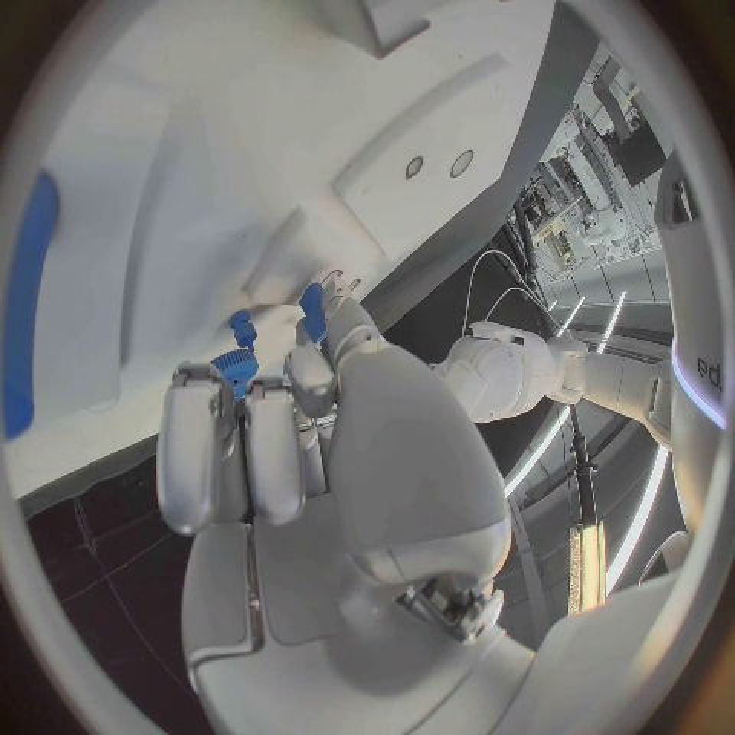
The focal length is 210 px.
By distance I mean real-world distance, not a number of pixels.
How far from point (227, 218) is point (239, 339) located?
6.8 cm

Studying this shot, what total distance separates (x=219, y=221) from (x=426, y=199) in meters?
0.14

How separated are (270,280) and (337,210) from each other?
0.05m

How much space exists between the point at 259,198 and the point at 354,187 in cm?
4.7

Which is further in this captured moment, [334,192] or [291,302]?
[291,302]

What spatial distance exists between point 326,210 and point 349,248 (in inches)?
1.55

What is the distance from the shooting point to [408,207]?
130 mm

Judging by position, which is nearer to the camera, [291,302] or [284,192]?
[284,192]

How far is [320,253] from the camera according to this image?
0.12 meters

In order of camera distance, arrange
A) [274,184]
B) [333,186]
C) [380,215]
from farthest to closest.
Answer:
1. [380,215]
2. [333,186]
3. [274,184]

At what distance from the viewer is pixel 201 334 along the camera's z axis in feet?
0.35

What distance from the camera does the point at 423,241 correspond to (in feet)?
0.69

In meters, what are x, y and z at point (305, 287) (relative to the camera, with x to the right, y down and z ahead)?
(-0.038, -0.045, 0.137)

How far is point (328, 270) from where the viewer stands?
13.9cm

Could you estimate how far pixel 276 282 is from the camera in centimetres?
11.1

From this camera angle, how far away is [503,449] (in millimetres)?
1062

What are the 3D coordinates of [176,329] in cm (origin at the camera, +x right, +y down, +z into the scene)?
(-10.3, -1.7, 8.7)

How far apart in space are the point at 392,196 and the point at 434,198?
0.177 ft

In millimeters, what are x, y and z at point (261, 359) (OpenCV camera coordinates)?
(-105, -7, 203)

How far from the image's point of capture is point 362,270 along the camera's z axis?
0.575 ft

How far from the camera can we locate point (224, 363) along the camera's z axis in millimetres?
141

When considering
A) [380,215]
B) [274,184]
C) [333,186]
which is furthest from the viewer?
[380,215]

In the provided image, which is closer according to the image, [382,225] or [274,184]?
[274,184]
